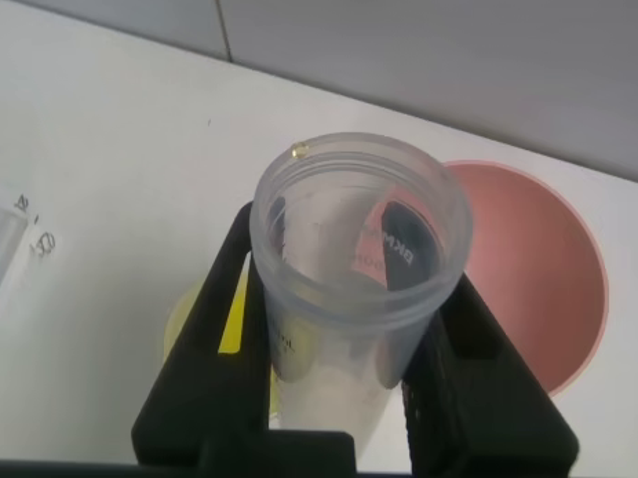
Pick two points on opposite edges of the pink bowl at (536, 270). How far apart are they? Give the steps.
Actual span ≈ 13.3 cm
Edges: (467, 161), (593, 351)
Apparent span = √((593 - 467)² + (351 - 161)²) = 228 px
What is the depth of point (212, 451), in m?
0.062
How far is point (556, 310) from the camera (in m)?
0.291
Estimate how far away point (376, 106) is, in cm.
37.2
